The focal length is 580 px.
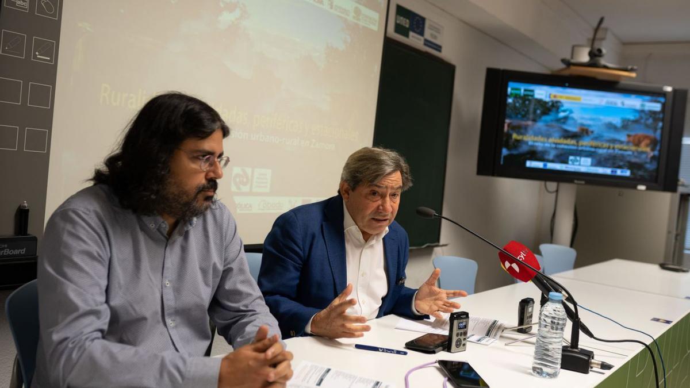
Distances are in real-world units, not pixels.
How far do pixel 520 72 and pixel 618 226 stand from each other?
2673 mm

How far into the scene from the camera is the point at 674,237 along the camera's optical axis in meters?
6.67

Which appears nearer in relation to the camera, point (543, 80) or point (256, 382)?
point (256, 382)

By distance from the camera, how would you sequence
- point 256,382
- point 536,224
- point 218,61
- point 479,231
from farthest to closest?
1. point 536,224
2. point 479,231
3. point 218,61
4. point 256,382

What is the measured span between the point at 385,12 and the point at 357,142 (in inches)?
36.8

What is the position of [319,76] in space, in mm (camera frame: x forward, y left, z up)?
(3537, 156, 716)

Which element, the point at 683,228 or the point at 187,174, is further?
the point at 683,228

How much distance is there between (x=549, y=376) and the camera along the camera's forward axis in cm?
166

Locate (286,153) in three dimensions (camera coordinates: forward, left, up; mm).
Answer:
(3402, 346, 236)

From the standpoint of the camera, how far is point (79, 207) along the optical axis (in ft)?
4.38

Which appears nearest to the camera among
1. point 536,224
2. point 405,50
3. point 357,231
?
point 357,231

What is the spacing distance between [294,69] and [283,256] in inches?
60.6

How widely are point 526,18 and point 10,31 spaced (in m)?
4.58

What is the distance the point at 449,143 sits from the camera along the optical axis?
5.27 metres

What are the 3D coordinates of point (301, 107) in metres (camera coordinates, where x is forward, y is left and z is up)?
(3.44, 0.26, 0.52)

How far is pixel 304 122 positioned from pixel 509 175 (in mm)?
2502

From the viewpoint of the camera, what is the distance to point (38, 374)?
4.59 feet

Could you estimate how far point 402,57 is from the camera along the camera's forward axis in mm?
4414

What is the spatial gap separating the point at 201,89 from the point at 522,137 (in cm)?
333

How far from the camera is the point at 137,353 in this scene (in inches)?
48.3

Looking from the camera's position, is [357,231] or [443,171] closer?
[357,231]

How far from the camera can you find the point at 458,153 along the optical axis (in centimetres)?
546

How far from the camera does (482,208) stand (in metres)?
5.96
